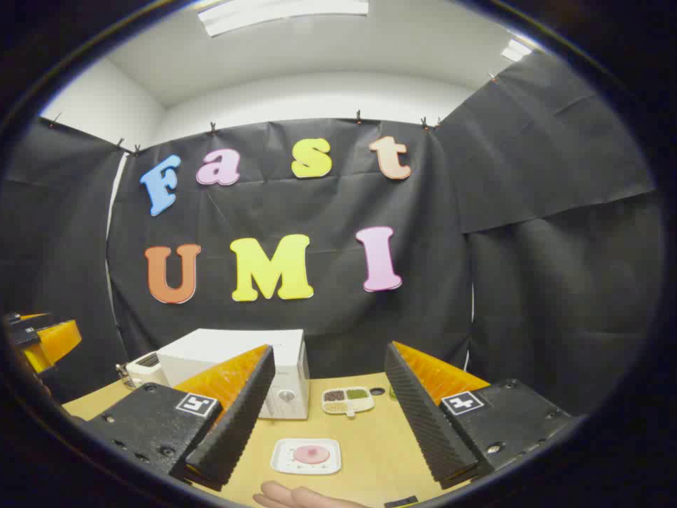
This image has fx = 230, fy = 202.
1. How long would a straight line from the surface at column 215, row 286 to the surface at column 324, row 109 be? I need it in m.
1.450
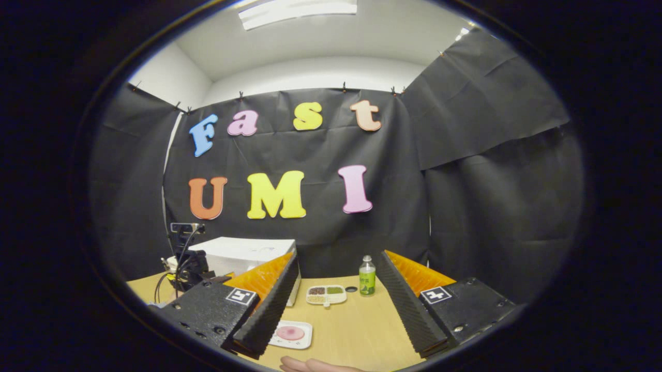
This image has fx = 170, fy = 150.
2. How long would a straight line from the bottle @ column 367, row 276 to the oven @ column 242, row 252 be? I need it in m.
0.469
